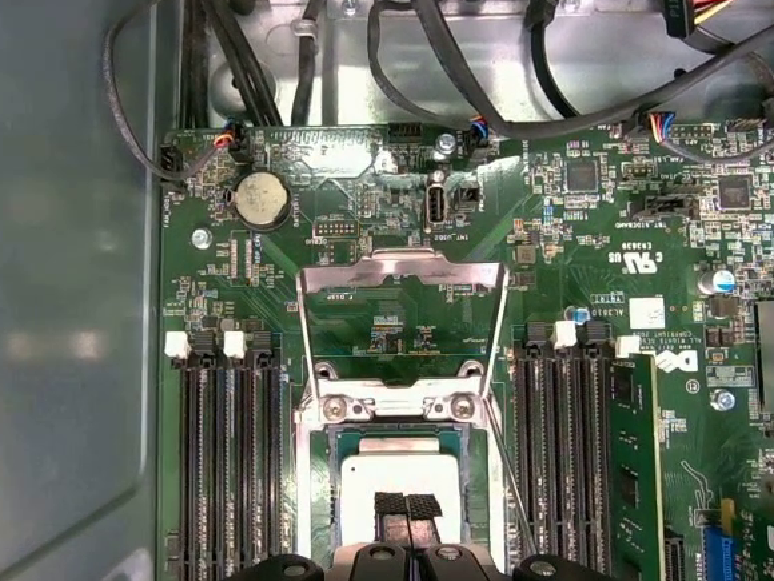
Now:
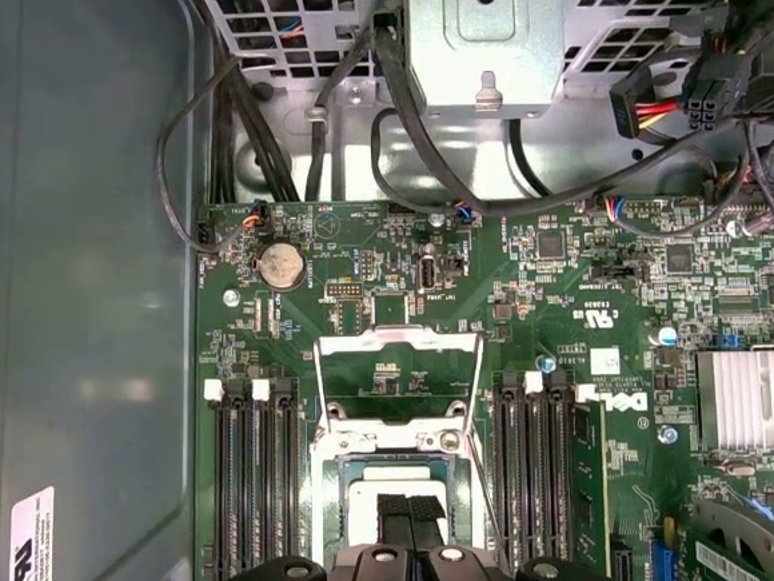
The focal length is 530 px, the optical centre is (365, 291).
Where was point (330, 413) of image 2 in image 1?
[318, 374]
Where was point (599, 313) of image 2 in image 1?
[640, 256]
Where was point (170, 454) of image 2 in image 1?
[123, 421]
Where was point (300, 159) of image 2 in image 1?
[286, 83]
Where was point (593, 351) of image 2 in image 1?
[632, 302]
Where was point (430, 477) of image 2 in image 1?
[439, 450]
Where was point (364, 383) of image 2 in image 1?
[360, 340]
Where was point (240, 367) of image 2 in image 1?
[212, 321]
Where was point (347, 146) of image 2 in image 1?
[340, 66]
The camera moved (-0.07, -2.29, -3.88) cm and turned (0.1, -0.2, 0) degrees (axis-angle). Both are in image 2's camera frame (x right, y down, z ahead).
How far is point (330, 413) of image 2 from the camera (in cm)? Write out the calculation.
Same point in image 1: (318, 374)
Lens distortion: small
Without the rotation = (318, 374) rotated by (-0.1, 0.2, 0) degrees = (320, 375)
Parallax in y = 375 - 413 = -38 px
Pixels from centre = 375 - 291 = 84 px
Depth = (focal length × move down - pixels from centre × move ahead) / parallax = (530 × (-2.29) - 84 × (-3.88)) / (-38) = (-1213.7 - (-325.92)) / (-38) = -887.78 / (-38) = 23.4 cm
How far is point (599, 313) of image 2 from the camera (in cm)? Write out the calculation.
Same point in image 1: (640, 256)
Lens distortion: small
Without the rotation = (640, 256) rotated by (-0.1, 0.2, 0) degrees = (642, 257)
Parallax in y = 257 - 313 = -56 px
Pixels from centre = 257 - 291 = -34 px
Depth = (focal length × move down - pixels from centre × move ahead) / parallax = (530 × (-2.29) - (-34) × (-3.88)) / (-56) = (-1213.7 - 131.92) / (-56) = -1345.62 / (-56) = 24.0 cm
